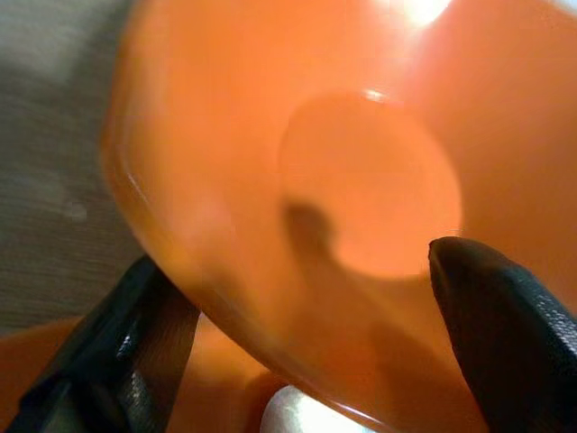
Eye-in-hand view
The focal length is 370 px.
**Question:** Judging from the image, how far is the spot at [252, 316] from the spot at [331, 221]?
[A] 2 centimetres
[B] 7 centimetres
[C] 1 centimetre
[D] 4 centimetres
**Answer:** B

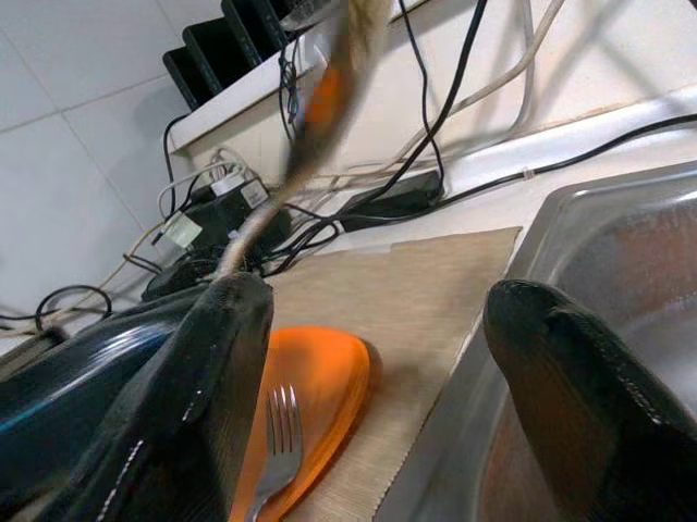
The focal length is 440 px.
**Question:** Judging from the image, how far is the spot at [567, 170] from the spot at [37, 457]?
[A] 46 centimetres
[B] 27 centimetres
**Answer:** A

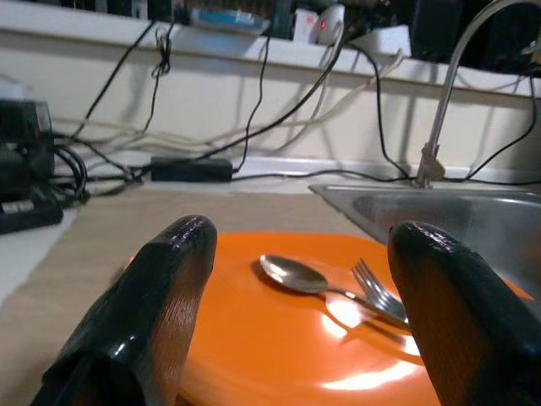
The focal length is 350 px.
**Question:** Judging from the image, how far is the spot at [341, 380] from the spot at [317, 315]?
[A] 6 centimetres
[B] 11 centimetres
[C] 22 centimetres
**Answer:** A

